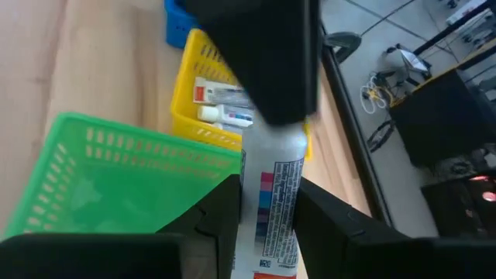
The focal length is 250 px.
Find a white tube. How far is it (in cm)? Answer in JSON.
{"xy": [275, 193], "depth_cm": 8.5}
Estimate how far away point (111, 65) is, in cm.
26.2
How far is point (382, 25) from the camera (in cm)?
313.1
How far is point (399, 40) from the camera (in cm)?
315.9
